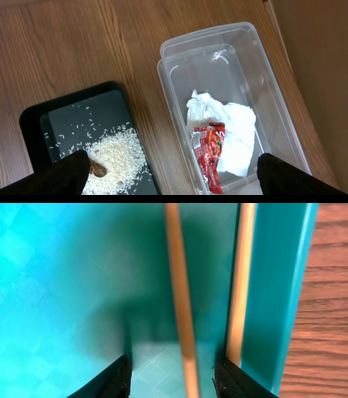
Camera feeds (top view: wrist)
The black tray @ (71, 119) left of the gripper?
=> Yep.
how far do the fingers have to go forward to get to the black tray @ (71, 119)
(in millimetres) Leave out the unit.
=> 224
